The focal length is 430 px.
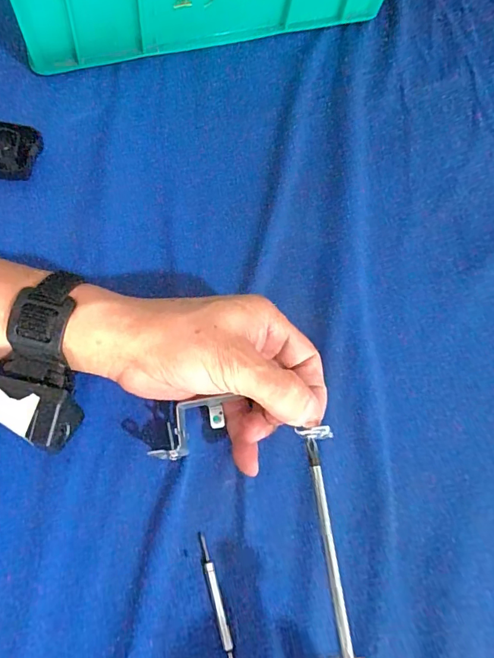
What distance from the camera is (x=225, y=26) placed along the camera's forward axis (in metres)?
0.404

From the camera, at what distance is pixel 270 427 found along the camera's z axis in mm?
276

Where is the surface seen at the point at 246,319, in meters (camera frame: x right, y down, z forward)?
(-0.003, -0.010, 0.253)

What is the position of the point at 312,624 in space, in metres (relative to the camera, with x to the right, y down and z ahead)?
(0.030, 0.155, 0.280)

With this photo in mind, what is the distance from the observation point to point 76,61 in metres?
0.375

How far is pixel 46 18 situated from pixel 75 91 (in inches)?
3.11

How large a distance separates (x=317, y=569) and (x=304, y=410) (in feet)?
0.334

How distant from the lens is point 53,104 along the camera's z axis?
16.28 inches

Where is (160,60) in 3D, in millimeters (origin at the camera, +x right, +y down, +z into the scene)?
(-94, -293, 405)

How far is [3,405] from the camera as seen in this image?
240 millimetres

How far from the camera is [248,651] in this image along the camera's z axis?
27.6cm

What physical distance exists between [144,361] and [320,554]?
15.5 centimetres

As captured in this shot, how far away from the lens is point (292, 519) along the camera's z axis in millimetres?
296

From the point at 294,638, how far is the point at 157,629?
0.080m

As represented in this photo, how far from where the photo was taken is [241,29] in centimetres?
41.4

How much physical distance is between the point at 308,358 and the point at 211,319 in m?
0.070

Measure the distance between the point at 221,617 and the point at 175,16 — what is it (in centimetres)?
48.6

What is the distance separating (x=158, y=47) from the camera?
1.302ft
